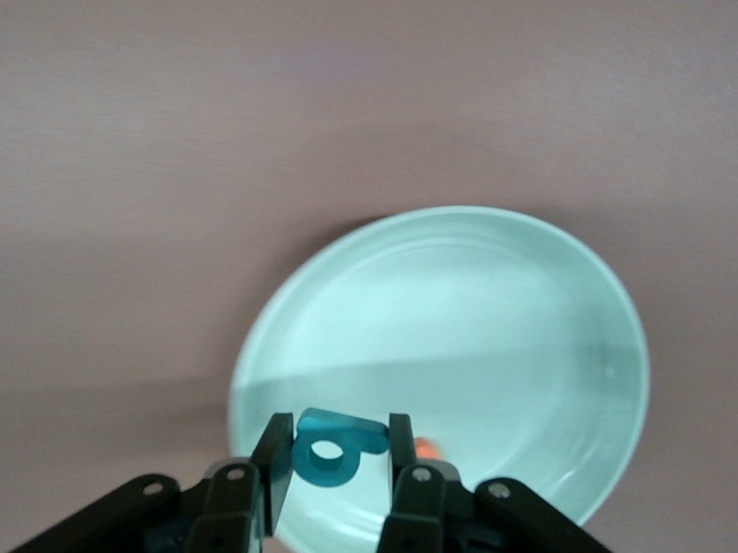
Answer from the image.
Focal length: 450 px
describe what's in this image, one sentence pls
A black two-jaw gripper is holding a teal piece with a hole in it over a pale green round plate on a plain brownish-grey surface, with a bit of something orange visible behind one jaw.

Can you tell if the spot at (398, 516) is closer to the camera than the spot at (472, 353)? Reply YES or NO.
YES.

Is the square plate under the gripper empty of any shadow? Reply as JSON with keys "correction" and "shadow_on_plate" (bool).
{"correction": "the plate is round, not square", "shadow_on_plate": true}

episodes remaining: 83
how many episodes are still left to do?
There are 83 episodes left.

